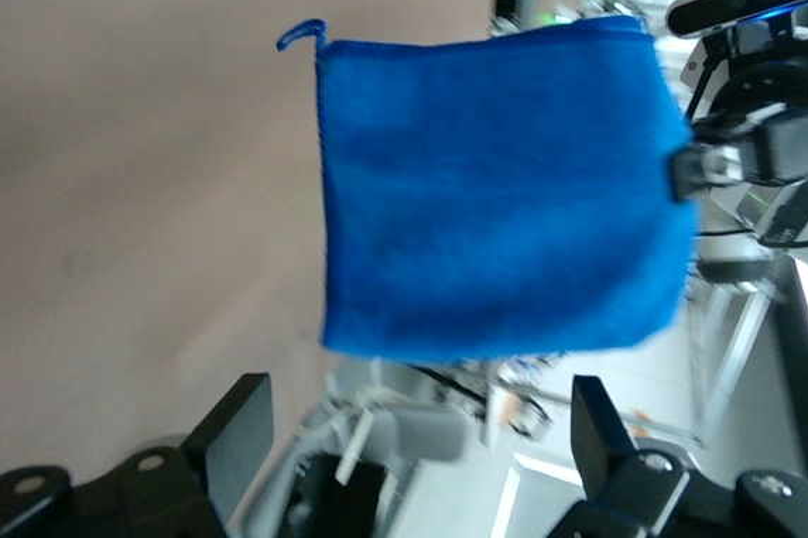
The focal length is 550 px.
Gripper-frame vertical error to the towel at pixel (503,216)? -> 5.1 cm up.
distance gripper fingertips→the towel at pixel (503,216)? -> About 9.7 cm.
